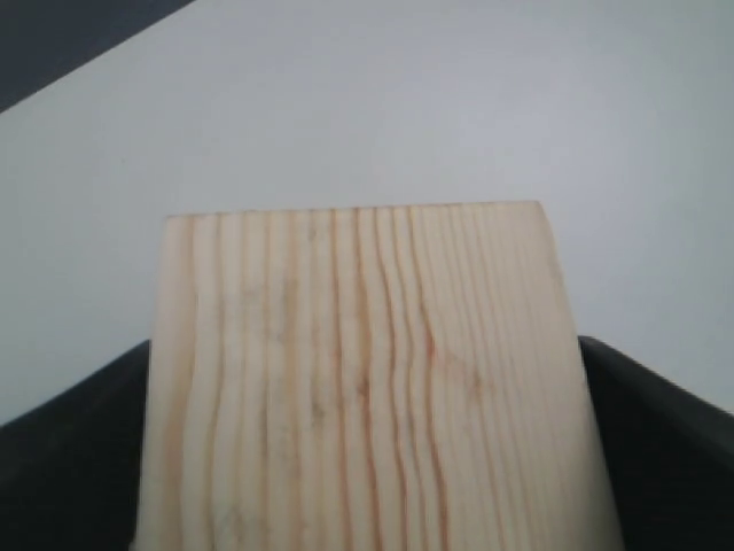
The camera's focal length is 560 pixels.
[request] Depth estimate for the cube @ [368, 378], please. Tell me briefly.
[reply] In camera coordinates, the cube @ [368, 378] has a depth of 90 mm.
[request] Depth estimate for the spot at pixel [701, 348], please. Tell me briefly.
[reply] In camera coordinates, the spot at pixel [701, 348] has a depth of 254 mm.
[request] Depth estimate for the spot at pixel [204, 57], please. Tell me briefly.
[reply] In camera coordinates, the spot at pixel [204, 57] has a depth of 332 mm.
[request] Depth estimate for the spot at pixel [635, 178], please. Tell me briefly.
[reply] In camera coordinates, the spot at pixel [635, 178] has a depth of 281 mm.
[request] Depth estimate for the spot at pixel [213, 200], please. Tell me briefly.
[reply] In camera coordinates, the spot at pixel [213, 200] has a depth of 303 mm.
